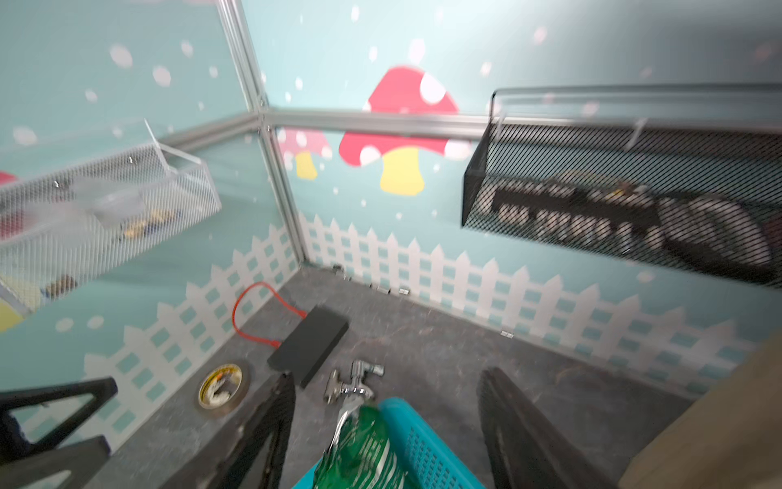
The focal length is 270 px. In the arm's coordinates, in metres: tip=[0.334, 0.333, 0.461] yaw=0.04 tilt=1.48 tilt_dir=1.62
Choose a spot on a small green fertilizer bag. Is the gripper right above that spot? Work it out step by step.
Small green fertilizer bag: pixel (359, 462)
Spot straight below the gripper: below the picture
Offset right in the picture ≈ -0.051 m
Offset up in the picture ≈ 0.094 m
Picture right, in the arm's axes = (cos(yaw), sin(yaw)) = (cos(0.04), sin(0.04)) = (0.999, 0.040)
Picture up, in the arm's axes = (-sin(yaw), cos(yaw)) = (-0.040, 0.999)
Move = offset right × picture right + offset up × picture up = -0.051 × (0.999, 0.040) + 0.094 × (-0.040, 0.999) = (-0.055, 0.092) m
New position = tip + move = (0.334, 0.333) + (-0.055, 0.092) = (0.279, 0.425) m
Length of the move = √((-0.055)² + 0.092²) = 0.107 m
Lined up (within 0.02 m)? 0.107 ≥ 0.02, so no
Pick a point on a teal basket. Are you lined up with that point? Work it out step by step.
Teal basket: pixel (427, 455)
Spot straight below the gripper: below the picture
Offset right in the picture ≈ 0.036 m
Offset up in the picture ≈ 0.125 m
Picture right, in the arm's axes = (cos(yaw), sin(yaw)) = (cos(0.04), sin(0.04)) = (0.999, 0.040)
Picture up, in the arm's axes = (-sin(yaw), cos(yaw)) = (-0.040, 0.999)
Move = offset right × picture right + offset up × picture up = 0.036 × (0.999, 0.040) + 0.125 × (-0.040, 0.999) = (0.031, 0.126) m
New position = tip + move = (0.334, 0.333) + (0.031, 0.126) = (0.365, 0.459) m
Length of the move = √(0.031² + 0.126²) = 0.130 m
Lined up (within 0.02 m)? 0.130 ≥ 0.02, so no
